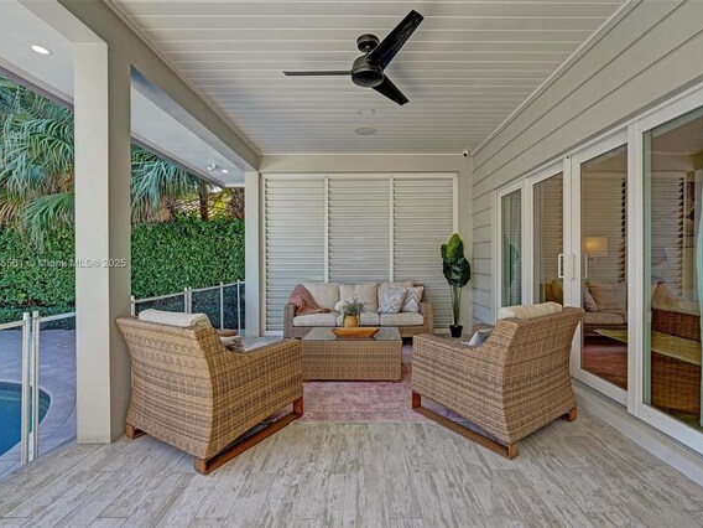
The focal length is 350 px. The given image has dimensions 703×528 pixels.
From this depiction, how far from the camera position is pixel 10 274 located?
5.14 meters

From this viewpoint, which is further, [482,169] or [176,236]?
[176,236]

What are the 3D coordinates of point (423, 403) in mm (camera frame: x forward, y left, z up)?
(2980, -631, -1201)

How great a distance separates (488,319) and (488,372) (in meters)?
3.03

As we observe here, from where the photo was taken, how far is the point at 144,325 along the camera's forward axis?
212 cm

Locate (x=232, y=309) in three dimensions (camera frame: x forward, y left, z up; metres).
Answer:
(6.11, 2.05, -0.78)

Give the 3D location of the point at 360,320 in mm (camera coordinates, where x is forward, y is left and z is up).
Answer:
(4842, -140, -784)

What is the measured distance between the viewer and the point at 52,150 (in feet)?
17.2

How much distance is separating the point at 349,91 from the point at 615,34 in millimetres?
2164

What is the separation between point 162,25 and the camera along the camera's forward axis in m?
2.55

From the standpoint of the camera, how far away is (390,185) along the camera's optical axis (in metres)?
5.73

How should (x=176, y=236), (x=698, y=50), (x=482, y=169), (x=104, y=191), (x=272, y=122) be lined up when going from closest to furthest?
(x=698, y=50)
(x=104, y=191)
(x=272, y=122)
(x=482, y=169)
(x=176, y=236)

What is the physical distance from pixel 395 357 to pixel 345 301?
1.90m

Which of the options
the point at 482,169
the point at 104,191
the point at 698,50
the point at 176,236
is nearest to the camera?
the point at 698,50

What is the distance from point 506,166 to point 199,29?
139 inches

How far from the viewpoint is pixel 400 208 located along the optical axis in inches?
227

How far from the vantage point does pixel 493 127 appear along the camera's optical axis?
441 centimetres

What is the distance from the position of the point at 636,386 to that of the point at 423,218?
12.6 feet

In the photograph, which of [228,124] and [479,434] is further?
[228,124]

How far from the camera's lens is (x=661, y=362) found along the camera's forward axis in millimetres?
2211

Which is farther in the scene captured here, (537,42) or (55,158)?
(55,158)

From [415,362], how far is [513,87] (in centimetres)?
282

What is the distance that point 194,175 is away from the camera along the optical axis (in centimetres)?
698
